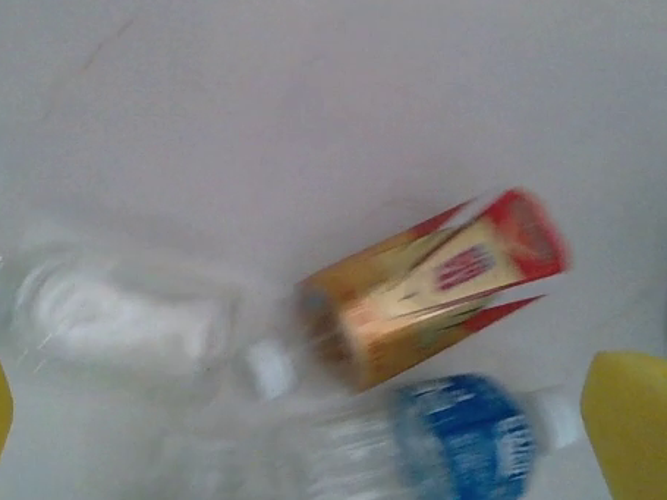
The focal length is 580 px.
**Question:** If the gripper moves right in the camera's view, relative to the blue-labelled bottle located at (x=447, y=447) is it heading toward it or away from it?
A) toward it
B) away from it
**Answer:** A

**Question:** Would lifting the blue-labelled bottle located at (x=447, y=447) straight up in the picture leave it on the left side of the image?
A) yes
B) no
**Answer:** B

